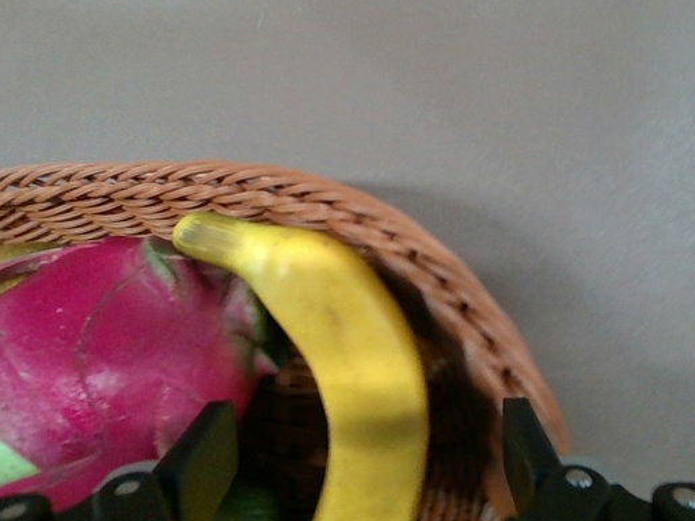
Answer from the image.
I'm teleoperating. How do I nudge the gripper in its own frame to get to the banana seen at (353,371)?
Left 0.6 centimetres / up 0.9 centimetres / forward 1.3 centimetres.

Are the gripper fingertips closer than 2 centimetres to the basket seen at (414,270)? Write 1 for yes and 0 for no.
0

